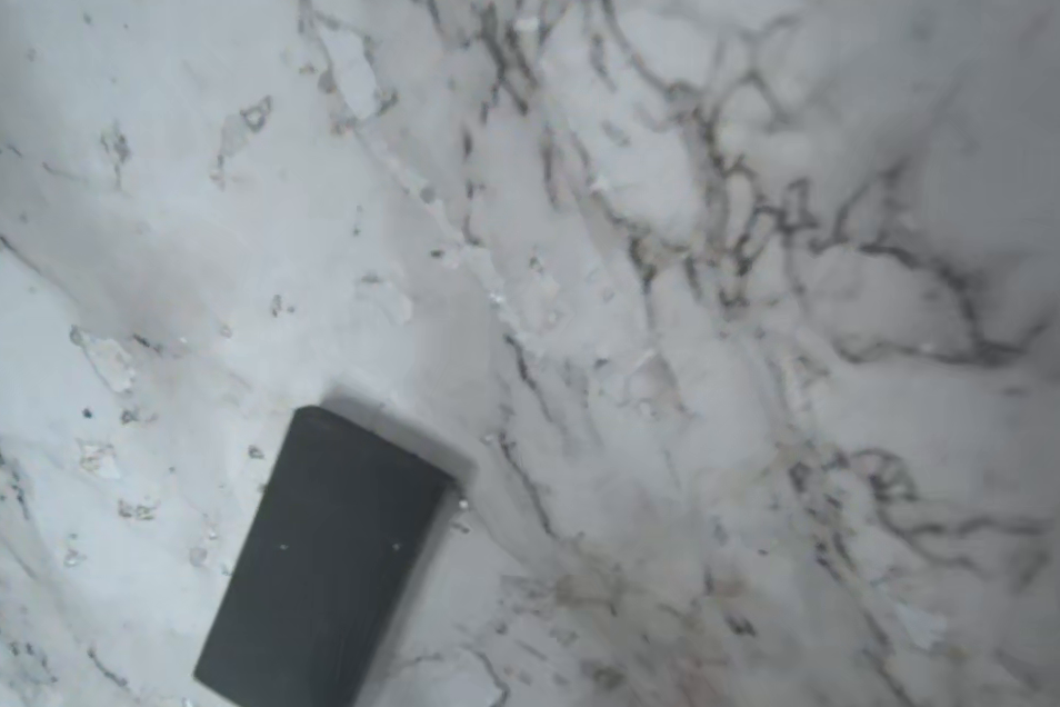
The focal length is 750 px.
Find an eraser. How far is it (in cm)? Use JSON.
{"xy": [326, 571], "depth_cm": 11.2}
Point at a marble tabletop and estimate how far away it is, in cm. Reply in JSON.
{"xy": [920, 138], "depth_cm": 10.2}
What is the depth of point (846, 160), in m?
0.104
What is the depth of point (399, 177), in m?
0.112
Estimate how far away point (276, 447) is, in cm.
12.0
